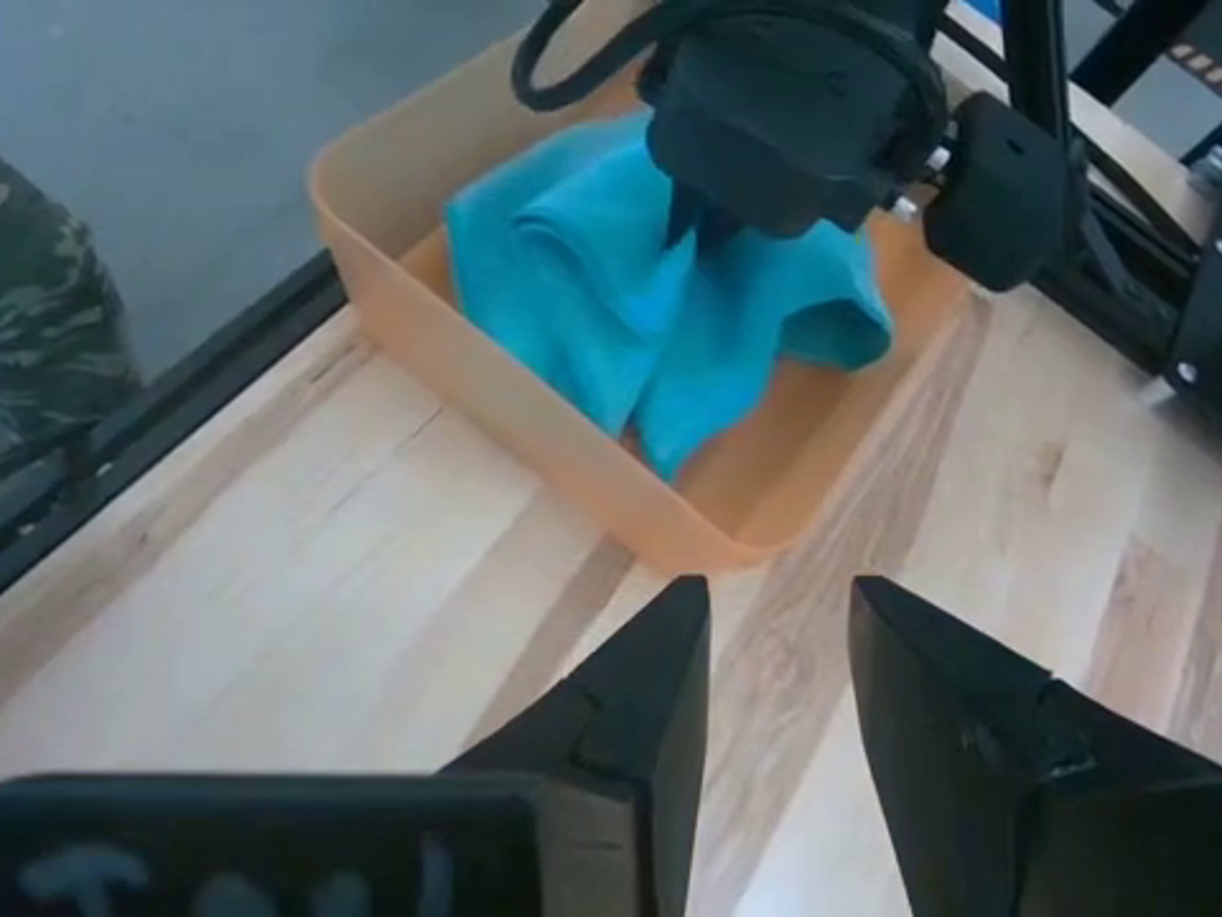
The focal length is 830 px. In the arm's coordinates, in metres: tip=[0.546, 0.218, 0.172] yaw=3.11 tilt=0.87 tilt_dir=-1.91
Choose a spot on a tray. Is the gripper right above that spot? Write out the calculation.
Tray: pixel (520, 419)
Spot straight below the gripper: (546, 759)
Offset right in the picture ≈ -0.023 m
Offset up in the picture ≈ 0.101 m
Picture right, in the arm's axes = (cos(yaw), sin(yaw)) = (cos(3.11), sin(3.11)) = (-1.000, 0.032)
Picture up, in the arm's axes = (-sin(yaw), cos(yaw)) = (-0.032, -1.000)
Move = offset right * picture right + offset up * picture up = -0.023 * (-1.000, 0.032) + 0.101 * (-0.032, -1.000) = (0.020, -0.102) m
Target = tip + move = (0.546, 0.218) + (0.020, -0.102) = (0.566, 0.116) m
Length of the move = sqrt(0.020^2 + (-0.102)^2) = 0.104 m
Lined up (within 0.02 m)? 0.104 >= 0.02, so no
